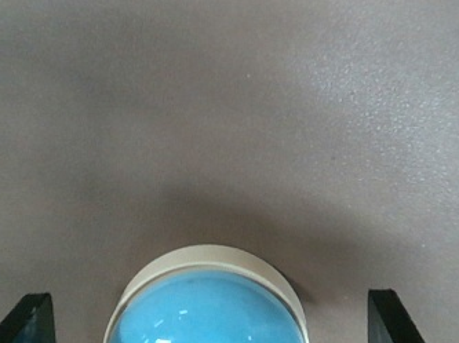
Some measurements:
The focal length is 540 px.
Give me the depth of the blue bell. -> 5.2 in.
